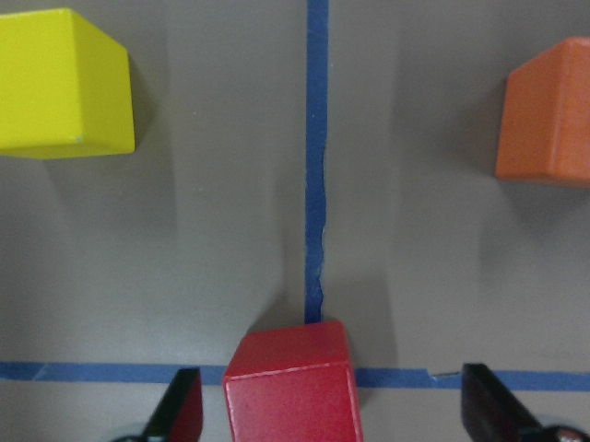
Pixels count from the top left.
Input: I'm aiming for the red block located at <289, 386>: left or right from here?
Output: Left.
Input: Quick one: in the hand's frame, is the red block located at <289, 386> up or down from the tool line, and how far?
Output: 0.4 cm down.
Input: what depth is the red block located at <289, 386> at
Output: 16.0 cm.
